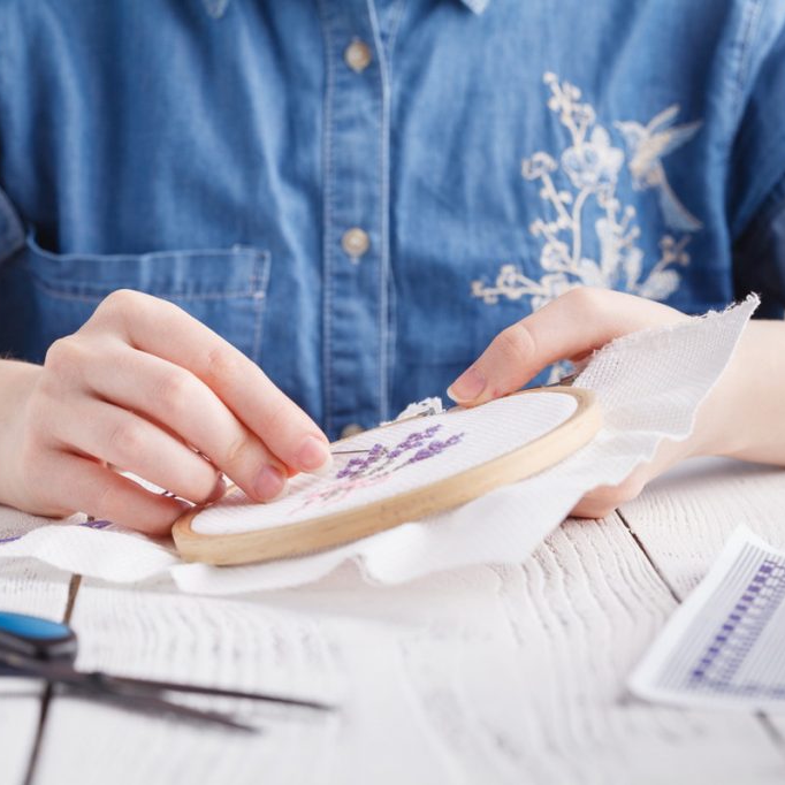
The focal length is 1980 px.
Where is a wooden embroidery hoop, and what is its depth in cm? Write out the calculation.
Location: (397, 503)
Opposite edges: (182, 556), (599, 426)
Size in the image = √((599 − 182)² + (556 − 426)²) = 437 px
True size ≈ 17.2 cm
Distance from the camera = focal length × true size ÷ size in the image = 1980 × 17.2 ÷ 437 = 77.9 cm
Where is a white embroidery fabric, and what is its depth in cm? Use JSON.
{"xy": [475, 527], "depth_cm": 75.4}
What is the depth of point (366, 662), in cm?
69.9
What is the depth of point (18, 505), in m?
0.934
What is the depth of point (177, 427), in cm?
83.6
